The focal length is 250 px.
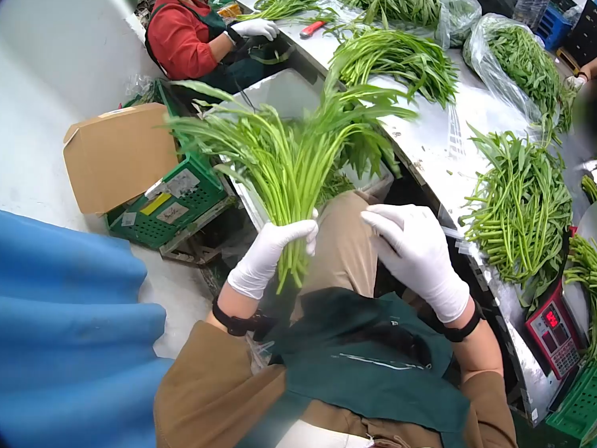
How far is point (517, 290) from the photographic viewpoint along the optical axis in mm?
384

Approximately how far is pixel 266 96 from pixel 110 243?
0.788 metres

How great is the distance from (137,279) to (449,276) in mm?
675

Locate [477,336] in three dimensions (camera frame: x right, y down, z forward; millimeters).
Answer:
(261, 169, 259)

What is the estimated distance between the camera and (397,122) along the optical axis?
0.537m

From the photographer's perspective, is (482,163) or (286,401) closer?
(286,401)

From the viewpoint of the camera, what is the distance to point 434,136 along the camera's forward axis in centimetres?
51.4

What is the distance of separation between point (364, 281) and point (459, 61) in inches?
32.82

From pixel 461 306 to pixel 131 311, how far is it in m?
0.631

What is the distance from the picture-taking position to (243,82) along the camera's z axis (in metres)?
0.882

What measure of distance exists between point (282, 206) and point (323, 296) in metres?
0.282

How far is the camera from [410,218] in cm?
26.6

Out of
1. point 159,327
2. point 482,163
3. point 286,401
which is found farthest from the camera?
point 159,327

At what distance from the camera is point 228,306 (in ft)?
1.156

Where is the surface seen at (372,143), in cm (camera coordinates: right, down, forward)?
(13.2, -14.4, 40.5)

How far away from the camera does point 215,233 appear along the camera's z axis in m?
1.507

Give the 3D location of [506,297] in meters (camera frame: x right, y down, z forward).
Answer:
(0.468, 0.172, 0.385)

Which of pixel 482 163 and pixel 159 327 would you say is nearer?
pixel 482 163

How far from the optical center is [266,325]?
1.341ft

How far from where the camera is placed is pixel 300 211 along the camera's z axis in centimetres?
33.7

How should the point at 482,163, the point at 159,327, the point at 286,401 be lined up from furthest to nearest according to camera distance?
the point at 159,327 → the point at 482,163 → the point at 286,401

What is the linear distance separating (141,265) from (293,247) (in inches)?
20.23
